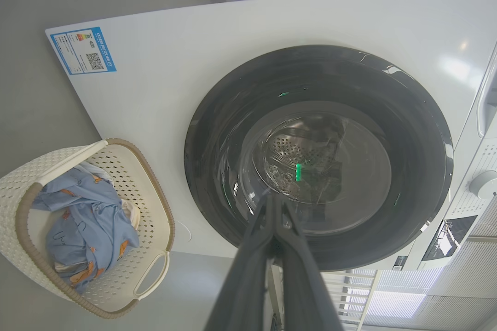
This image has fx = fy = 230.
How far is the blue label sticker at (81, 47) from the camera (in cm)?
34.0
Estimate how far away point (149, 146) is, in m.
0.438
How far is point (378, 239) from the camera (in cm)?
46.7
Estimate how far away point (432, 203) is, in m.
0.391
